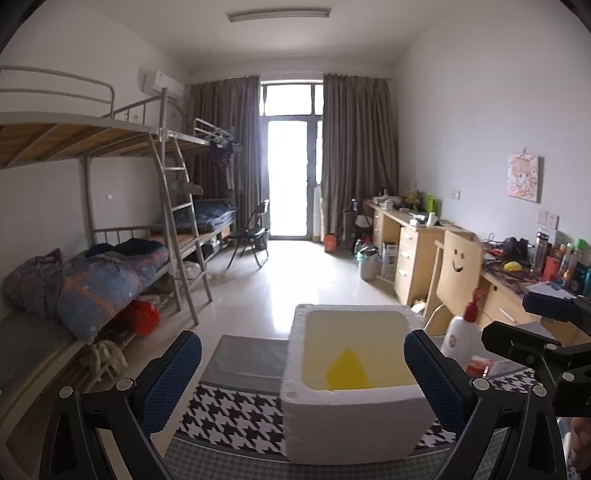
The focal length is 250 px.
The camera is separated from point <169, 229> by 1.57 meters.
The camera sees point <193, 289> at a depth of 2.26 meters.
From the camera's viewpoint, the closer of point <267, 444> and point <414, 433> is point <414, 433>.
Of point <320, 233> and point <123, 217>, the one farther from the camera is point <320, 233>.
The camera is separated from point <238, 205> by 3.66 meters.
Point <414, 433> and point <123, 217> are 3.03 meters apart.
